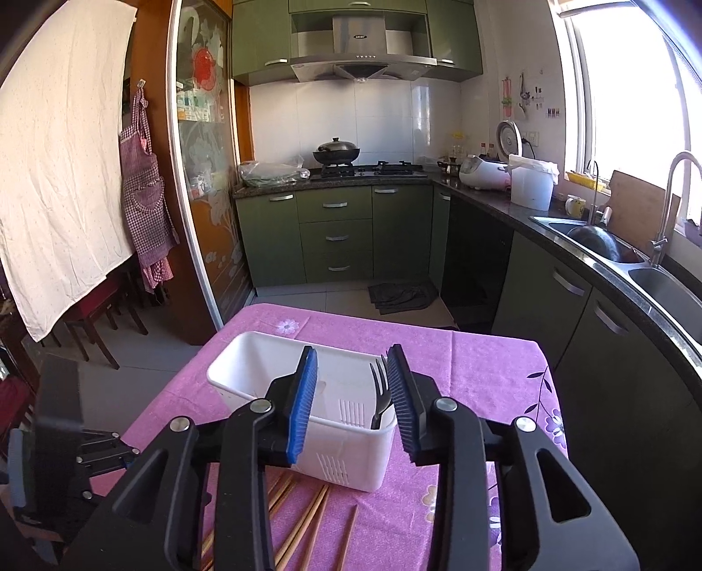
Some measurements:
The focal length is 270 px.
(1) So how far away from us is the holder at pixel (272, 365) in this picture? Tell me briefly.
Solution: Looks like 8.9 in.
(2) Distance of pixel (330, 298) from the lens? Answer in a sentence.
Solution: The depth is 74.7 in.
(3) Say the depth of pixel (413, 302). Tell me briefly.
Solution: About 70.2 in.
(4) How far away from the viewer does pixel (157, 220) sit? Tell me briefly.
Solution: About 39.7 in.
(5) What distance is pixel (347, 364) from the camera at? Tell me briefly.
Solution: Roughly 7.9 in from the viewpoint.
